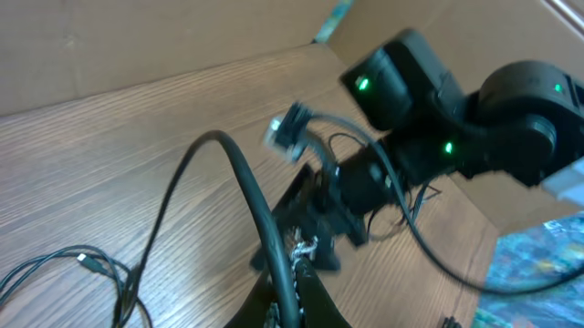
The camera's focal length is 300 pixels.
From where the picture was taken, pixel 516,25 is about 66.1 cm away.
The camera is separated from pixel 282,13 by 71.0 cm.
From the lens, pixel 522,226 is about 83.5 cm away.
The actual distance between pixel 309,65 and pixel 536,230 is close to 80.9 cm.
